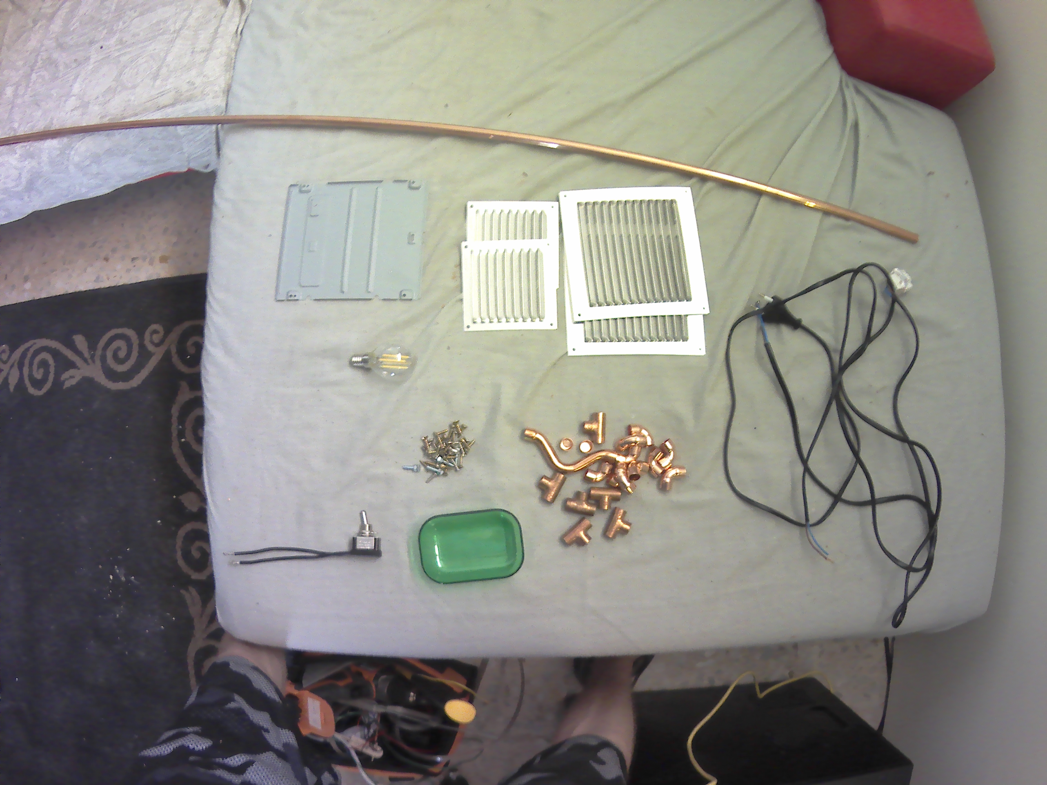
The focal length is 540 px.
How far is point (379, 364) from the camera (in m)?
0.631
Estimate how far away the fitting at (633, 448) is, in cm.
63.2
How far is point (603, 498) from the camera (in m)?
0.642
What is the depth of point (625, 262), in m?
0.681
